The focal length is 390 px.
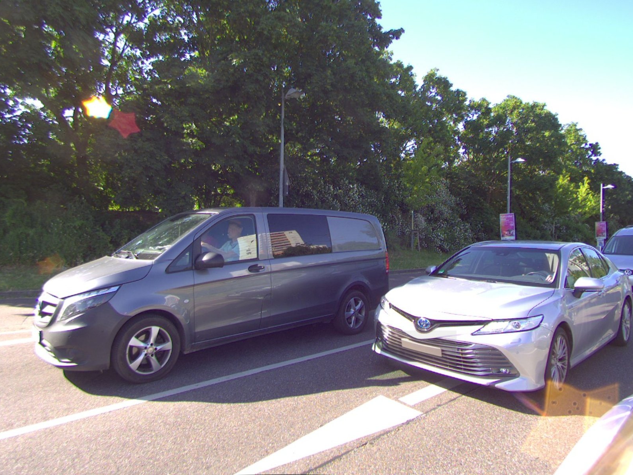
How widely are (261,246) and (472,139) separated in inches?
1091

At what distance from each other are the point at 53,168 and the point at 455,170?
2641cm

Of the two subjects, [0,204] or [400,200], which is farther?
[400,200]

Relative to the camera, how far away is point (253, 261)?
4.79m

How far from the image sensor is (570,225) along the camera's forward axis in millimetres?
42926

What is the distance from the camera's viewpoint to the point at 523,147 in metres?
29.8

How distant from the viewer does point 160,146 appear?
12.6 meters

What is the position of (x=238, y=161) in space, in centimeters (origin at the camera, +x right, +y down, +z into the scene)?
(-269, -251, 1330)

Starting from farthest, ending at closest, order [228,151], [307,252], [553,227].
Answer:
1. [553,227]
2. [228,151]
3. [307,252]

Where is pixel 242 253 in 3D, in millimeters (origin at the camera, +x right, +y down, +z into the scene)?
(-959, 194, 5016)

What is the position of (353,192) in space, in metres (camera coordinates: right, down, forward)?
(1.97, -2.36, 21.79)

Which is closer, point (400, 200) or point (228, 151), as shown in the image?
point (228, 151)

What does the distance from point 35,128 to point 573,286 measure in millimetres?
12871

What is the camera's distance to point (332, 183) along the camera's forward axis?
20985 millimetres

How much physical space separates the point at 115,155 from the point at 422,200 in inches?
669

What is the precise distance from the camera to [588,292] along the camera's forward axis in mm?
4662

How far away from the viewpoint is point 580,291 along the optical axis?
14.7 ft

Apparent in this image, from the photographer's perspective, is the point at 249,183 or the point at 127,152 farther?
the point at 249,183

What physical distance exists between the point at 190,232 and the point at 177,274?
0.49 meters

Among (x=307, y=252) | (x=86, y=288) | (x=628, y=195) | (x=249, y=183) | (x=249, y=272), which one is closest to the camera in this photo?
(x=86, y=288)

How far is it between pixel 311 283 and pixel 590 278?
3153 mm

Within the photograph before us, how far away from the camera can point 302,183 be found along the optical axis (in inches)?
776

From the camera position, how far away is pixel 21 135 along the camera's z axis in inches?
518
